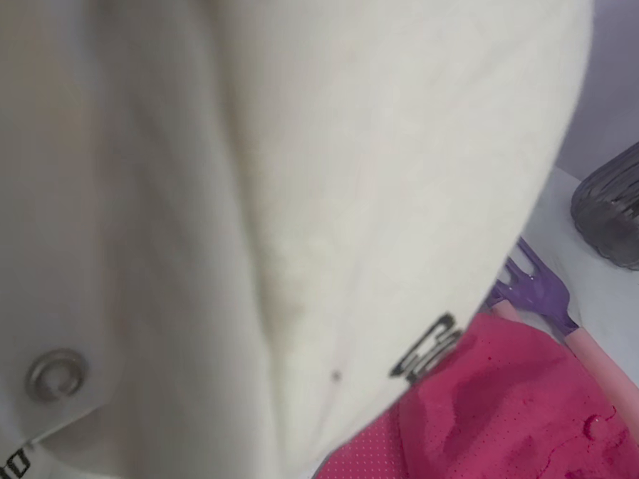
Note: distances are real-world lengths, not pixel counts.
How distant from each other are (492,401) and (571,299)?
0.194m

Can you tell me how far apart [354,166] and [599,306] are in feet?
1.576

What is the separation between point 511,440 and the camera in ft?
0.977

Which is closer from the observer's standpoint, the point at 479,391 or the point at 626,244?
the point at 479,391

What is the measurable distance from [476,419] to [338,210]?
0.905 feet

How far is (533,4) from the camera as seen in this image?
68mm

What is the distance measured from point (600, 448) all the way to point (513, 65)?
13.50 inches

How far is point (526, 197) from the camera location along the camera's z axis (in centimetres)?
8.6

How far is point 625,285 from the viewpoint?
0.490m

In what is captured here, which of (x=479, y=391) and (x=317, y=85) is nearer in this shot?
(x=317, y=85)

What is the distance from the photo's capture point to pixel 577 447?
32.5 centimetres

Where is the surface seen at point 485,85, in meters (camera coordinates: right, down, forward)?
(0.022, -0.019, 0.068)

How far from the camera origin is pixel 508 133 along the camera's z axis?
76 mm

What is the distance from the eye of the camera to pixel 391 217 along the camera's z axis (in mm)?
65

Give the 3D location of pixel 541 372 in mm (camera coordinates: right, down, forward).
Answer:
(138, 80, 316)

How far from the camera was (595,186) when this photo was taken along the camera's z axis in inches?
20.10

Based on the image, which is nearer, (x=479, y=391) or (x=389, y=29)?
(x=389, y=29)

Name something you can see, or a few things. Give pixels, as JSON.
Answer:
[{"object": "held cap", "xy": [194, 131]}]
